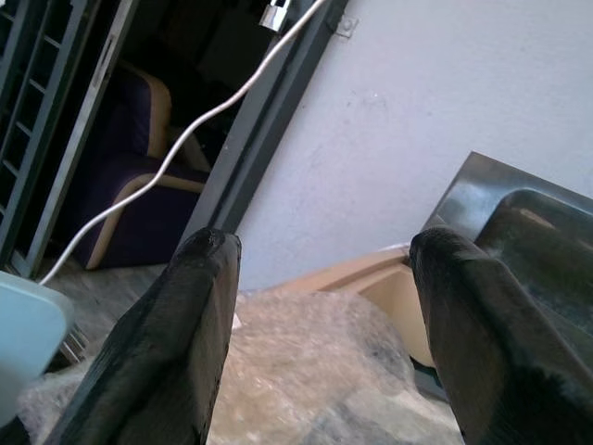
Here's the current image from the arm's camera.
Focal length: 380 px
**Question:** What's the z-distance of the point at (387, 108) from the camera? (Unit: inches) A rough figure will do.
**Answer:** It's about 27 inches away.

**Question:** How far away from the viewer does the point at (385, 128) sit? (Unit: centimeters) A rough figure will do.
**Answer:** Depth: 69 centimeters.

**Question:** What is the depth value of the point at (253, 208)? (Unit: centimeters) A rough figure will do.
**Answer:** It's about 81 centimeters away.

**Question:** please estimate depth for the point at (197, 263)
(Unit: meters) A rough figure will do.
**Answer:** 0.07 meters, roughly.

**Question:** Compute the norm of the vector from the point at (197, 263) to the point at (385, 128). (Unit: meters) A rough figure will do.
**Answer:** I'd say 0.66 meters.

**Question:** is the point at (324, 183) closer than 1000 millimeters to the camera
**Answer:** yes

